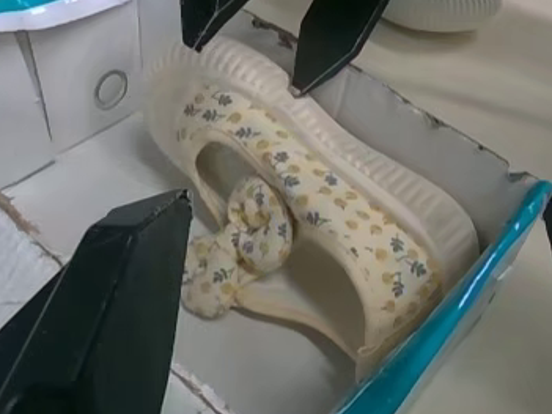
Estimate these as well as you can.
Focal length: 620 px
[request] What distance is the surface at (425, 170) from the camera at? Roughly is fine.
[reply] around 239 millimetres
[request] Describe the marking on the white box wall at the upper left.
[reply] It has a small grey ring-shaped circle on it.
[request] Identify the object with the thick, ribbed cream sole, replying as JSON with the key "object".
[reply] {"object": "shoe"}
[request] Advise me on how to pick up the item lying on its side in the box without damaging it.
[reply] Grip it gently by its firm sole and avoid pulling on the soft fabric or the knotted bow.
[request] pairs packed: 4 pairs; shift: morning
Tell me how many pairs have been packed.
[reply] 4 pairs have been packed.
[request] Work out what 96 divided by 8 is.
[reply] It is 12.
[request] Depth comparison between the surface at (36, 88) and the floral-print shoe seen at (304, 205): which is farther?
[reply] the surface at (36, 88)
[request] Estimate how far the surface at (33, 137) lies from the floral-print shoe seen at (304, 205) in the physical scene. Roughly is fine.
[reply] around 138 millimetres
